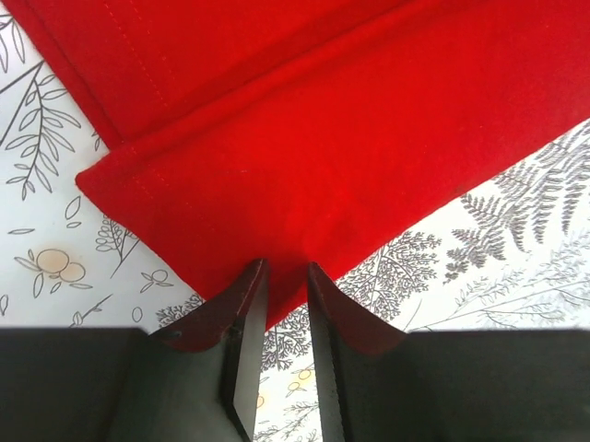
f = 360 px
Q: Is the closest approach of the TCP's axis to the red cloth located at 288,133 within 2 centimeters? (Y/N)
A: N
